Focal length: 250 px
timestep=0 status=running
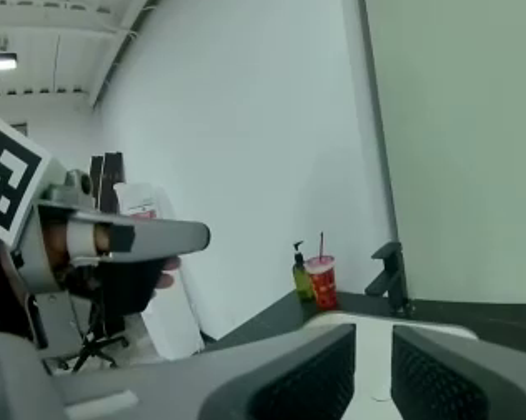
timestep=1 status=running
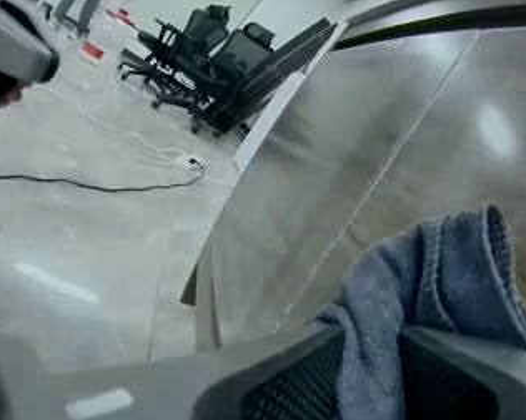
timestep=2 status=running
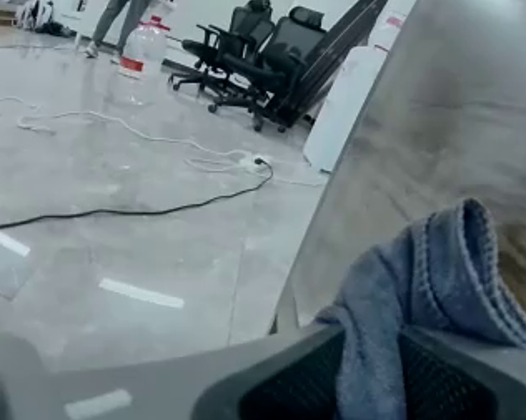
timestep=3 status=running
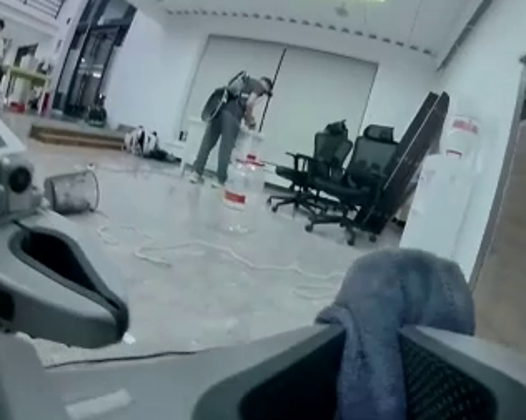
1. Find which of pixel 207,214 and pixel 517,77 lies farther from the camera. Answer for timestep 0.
pixel 207,214
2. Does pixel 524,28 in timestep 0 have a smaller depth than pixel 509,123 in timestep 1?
no
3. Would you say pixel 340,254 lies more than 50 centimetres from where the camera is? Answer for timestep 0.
yes
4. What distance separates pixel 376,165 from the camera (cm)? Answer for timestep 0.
74.8
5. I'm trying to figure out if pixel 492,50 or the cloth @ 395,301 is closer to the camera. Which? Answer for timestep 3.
cloth @ 395,301
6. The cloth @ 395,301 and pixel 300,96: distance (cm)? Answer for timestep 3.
414.1
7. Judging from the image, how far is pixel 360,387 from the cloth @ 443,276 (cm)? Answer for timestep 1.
6.1
